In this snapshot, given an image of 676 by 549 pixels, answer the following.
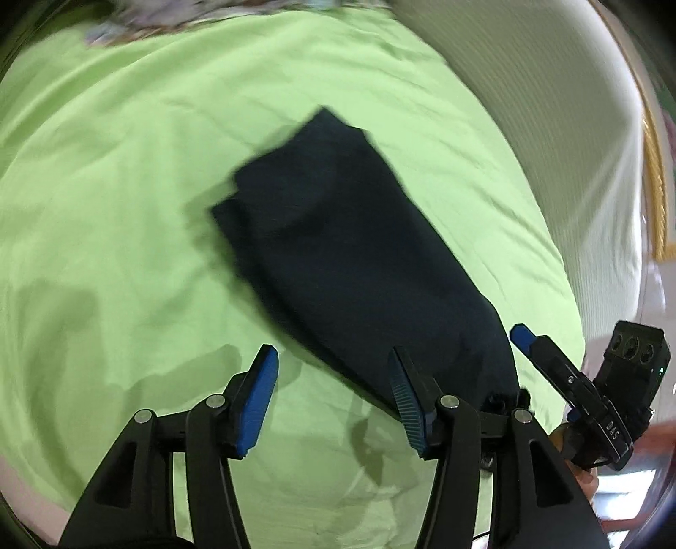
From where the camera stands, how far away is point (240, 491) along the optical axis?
0.138 m

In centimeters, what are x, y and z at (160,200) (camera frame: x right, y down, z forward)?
(-10.1, -4.8, 12.3)

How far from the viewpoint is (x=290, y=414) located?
16.8cm

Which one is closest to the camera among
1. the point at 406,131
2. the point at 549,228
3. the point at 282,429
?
the point at 282,429

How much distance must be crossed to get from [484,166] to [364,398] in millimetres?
337

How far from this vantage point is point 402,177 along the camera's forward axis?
0.747 ft

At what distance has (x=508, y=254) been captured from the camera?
32.1 cm

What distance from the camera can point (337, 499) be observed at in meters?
0.175

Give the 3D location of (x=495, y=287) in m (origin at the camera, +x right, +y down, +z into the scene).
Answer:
(0.220, 0.006, 0.307)

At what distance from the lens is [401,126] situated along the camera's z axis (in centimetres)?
23.1

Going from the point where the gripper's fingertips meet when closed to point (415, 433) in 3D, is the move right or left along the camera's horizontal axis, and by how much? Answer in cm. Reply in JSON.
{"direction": "right", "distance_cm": 2.7}

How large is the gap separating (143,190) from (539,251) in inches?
21.37

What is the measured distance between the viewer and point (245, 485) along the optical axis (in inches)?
5.55

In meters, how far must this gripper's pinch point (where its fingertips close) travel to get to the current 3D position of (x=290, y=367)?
0.056

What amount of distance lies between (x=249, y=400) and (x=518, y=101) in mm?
530

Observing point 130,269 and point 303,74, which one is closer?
point 130,269

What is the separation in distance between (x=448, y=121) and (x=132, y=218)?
0.356m

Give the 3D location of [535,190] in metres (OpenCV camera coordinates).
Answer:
(0.399, -0.182, 0.379)

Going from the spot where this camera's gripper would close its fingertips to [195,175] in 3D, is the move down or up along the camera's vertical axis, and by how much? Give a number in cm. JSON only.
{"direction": "up", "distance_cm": 10.0}

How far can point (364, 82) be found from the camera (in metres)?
0.210

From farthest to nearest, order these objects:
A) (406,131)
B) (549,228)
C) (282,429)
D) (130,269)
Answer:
1. (549,228)
2. (406,131)
3. (282,429)
4. (130,269)

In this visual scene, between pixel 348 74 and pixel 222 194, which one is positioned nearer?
pixel 222 194

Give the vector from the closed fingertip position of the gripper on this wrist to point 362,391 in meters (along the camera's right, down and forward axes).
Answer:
(0.024, 0.052, 0.066)

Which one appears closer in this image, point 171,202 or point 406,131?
point 171,202

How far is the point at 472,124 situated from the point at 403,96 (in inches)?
5.47

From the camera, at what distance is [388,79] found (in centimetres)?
22.6

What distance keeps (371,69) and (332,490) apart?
1.368ft
